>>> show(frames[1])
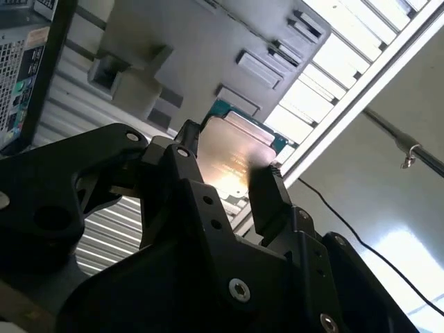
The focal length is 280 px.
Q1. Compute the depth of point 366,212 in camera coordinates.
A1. ~62.5 inches

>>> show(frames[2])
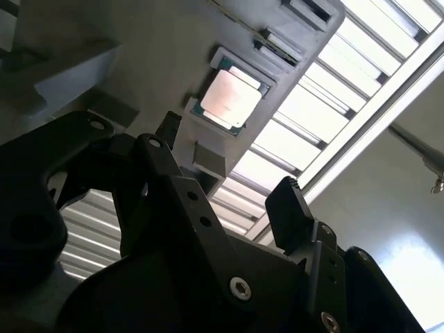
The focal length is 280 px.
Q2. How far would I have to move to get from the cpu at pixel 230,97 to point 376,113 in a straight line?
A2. ~5.8 inches

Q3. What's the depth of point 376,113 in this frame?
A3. ~10.4 inches

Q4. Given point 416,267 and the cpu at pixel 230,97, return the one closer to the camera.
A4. The cpu at pixel 230,97

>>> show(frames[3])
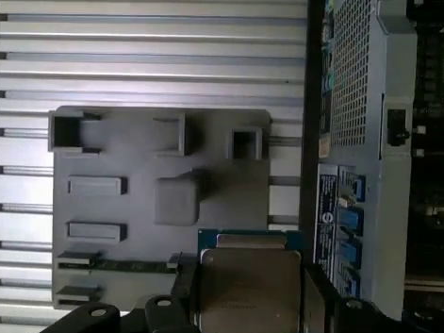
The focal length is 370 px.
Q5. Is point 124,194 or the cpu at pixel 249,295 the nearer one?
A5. The cpu at pixel 249,295

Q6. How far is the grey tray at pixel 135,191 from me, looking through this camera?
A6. ~14.7 inches

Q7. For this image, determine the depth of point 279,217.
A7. ~14.7 inches

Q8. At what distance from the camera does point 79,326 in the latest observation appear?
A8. ~3.8 inches

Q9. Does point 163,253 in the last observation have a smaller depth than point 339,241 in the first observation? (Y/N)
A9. N

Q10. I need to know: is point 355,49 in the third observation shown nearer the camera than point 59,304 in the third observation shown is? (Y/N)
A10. Y

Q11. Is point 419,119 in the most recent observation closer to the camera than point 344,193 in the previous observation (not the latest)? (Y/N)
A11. Y

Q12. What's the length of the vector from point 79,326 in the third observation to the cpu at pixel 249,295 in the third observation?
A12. ~3.1 inches

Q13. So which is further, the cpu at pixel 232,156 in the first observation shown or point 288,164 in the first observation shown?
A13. Point 288,164 in the first observation shown

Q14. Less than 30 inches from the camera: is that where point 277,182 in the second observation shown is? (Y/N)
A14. Y

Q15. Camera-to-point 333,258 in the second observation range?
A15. ~3.7 inches

